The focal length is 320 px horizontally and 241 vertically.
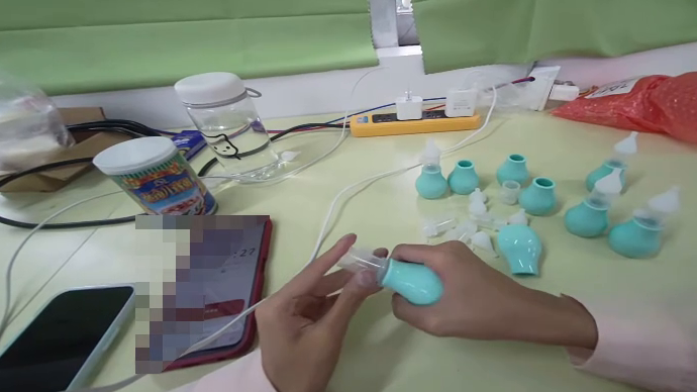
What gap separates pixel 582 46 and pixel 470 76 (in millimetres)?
212

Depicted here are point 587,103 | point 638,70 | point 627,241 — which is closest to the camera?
point 627,241

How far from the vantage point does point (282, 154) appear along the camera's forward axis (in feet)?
1.659

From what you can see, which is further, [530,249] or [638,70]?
[638,70]

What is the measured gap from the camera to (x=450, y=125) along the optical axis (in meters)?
0.497

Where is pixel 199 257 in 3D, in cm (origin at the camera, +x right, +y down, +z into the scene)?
(-14.7, 7.6, 36.8)

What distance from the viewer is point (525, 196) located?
0.340m

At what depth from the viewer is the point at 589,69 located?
0.541m

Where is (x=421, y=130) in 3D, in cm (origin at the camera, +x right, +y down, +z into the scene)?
(12.0, -14.4, 50.7)

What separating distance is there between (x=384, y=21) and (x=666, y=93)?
466mm

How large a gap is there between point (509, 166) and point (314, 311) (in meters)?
0.283

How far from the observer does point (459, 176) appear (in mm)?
371

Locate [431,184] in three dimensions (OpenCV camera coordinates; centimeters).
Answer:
(9.8, -1.9, 37.6)

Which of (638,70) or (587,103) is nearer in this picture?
(587,103)

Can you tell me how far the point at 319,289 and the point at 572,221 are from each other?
259mm

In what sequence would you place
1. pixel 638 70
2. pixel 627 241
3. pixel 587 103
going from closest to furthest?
1. pixel 627 241
2. pixel 587 103
3. pixel 638 70

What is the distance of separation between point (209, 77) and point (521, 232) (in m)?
0.387

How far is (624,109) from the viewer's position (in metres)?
0.426

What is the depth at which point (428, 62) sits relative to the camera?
1.681 feet

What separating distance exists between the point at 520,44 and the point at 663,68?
337 millimetres

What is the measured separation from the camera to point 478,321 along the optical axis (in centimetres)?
20.1

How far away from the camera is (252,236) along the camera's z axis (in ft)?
1.220
